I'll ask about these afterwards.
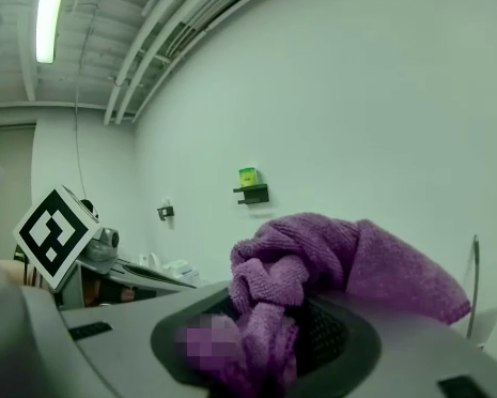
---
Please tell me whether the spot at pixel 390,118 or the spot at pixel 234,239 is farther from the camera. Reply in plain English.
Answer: I think the spot at pixel 234,239.
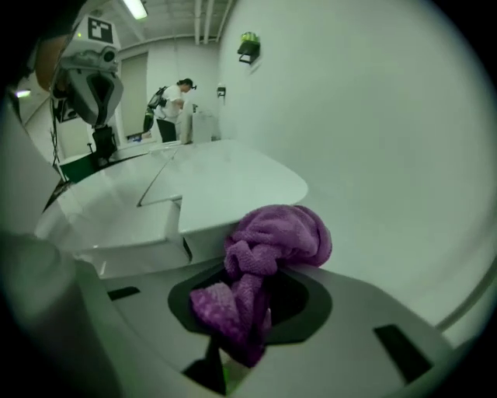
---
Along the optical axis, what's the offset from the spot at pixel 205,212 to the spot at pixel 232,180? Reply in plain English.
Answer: The spot at pixel 232,180 is farther by 3.8 centimetres.
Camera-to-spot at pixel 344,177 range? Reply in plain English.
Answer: Around 25.6 centimetres.
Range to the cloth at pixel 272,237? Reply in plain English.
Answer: That's 9.6 centimetres.
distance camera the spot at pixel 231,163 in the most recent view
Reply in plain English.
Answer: It's roughly 19.9 centimetres from the lens.
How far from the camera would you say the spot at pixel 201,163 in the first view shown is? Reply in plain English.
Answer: It's about 121.6 centimetres away.
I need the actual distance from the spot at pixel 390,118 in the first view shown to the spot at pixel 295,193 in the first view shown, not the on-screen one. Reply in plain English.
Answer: approx 55.0 centimetres
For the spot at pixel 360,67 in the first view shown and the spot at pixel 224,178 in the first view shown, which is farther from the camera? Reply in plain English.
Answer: The more distant is the spot at pixel 224,178 in the first view shown.
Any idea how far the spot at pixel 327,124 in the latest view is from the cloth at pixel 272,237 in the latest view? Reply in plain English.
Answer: Around 35.4 centimetres.
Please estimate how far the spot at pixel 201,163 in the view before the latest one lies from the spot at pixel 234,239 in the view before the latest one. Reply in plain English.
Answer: Approximately 62.4 centimetres.
